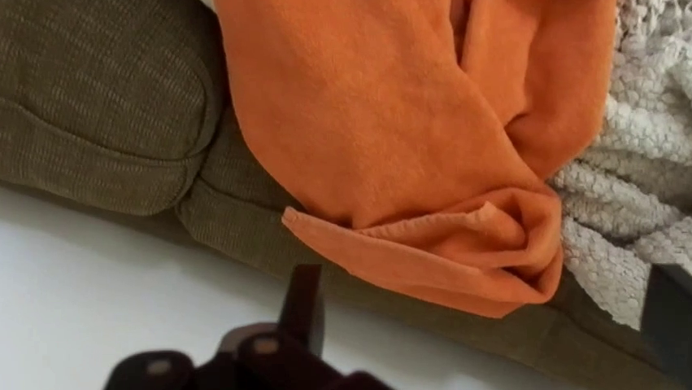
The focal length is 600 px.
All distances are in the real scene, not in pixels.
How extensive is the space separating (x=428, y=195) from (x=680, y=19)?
10.02 inches

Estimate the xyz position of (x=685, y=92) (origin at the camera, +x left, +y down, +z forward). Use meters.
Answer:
(-0.285, -0.086, 0.494)

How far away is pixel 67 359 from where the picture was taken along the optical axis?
2.053 ft

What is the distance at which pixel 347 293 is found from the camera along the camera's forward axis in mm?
659

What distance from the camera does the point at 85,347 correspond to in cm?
63.6

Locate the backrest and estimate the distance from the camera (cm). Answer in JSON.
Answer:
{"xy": [411, 310], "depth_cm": 66.6}

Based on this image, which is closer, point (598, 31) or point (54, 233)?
point (598, 31)

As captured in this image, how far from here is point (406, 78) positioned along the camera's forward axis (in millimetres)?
466

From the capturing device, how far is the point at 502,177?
1.658ft

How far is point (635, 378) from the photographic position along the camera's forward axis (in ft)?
2.181

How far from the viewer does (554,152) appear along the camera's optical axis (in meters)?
0.510

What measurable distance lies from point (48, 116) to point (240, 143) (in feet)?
0.513

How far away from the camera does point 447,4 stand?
0.473 m

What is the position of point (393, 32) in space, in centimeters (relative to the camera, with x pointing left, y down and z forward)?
(-3.6, -12.2, 45.4)

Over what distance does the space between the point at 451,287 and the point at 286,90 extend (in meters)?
0.226

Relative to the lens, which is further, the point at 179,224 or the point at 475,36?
the point at 179,224

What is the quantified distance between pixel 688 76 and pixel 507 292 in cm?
23.3
